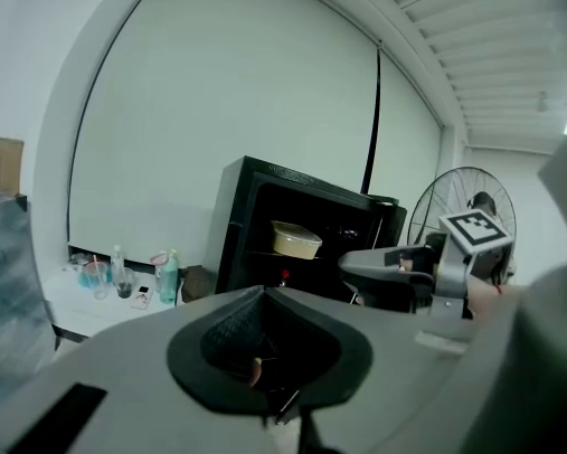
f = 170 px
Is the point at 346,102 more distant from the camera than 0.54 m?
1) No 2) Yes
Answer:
2
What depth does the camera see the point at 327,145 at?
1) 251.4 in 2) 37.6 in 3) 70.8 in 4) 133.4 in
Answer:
2
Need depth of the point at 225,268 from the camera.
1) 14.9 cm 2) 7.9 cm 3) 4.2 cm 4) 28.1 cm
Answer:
4
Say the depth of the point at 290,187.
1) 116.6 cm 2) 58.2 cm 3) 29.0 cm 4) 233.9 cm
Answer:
3
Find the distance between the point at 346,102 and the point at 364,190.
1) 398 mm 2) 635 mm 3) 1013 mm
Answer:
2
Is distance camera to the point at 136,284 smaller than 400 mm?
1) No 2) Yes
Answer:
1
